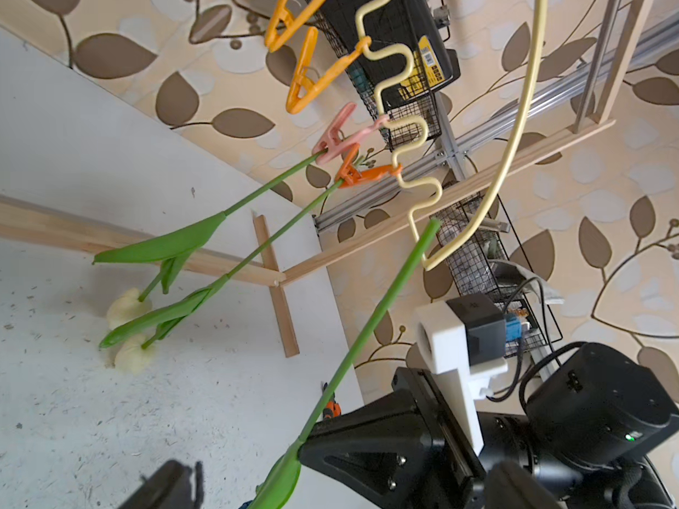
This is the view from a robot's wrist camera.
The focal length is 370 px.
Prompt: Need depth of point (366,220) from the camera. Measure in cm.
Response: Approximately 106.7 centimeters.

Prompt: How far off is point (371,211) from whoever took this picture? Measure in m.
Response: Approximately 1.067 meters.

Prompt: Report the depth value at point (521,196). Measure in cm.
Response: Close to 88.6 centimeters.

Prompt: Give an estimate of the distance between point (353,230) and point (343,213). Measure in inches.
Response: Around 2.2 inches.

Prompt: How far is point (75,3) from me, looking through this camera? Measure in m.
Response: Around 0.462 meters.

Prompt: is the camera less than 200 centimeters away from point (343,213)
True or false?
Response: True.

